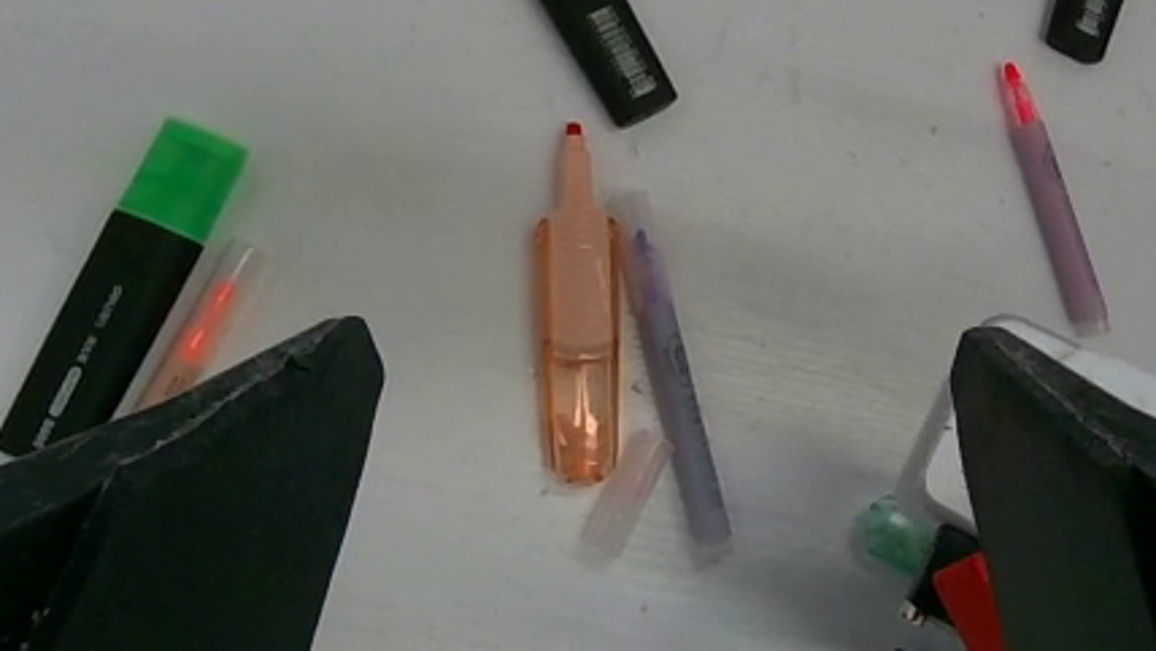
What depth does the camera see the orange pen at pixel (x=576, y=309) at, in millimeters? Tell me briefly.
In camera coordinates, the orange pen at pixel (x=576, y=309) has a depth of 331 millimeters.

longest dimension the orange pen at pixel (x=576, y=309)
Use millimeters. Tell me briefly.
The longest measurement of the orange pen at pixel (x=576, y=309) is around 117 millimeters.

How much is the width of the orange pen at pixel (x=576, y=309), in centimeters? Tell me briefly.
In reality, the orange pen at pixel (x=576, y=309) is 2.7 centimeters wide.

